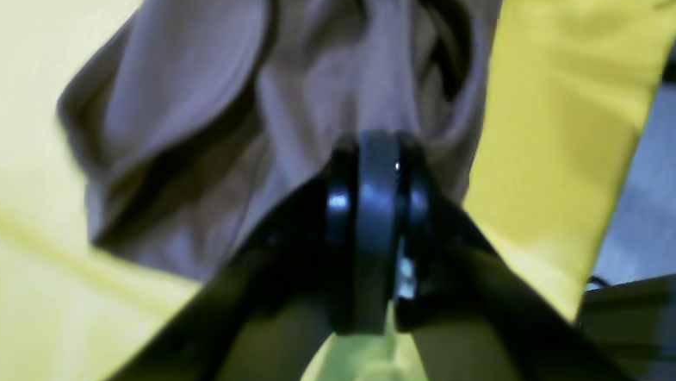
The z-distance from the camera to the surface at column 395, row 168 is 3.8 inches.
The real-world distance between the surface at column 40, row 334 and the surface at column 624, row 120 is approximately 10.4 inches.
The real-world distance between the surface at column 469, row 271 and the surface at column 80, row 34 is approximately 8.7 inches.
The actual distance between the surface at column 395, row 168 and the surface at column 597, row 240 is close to 5.6 inches.
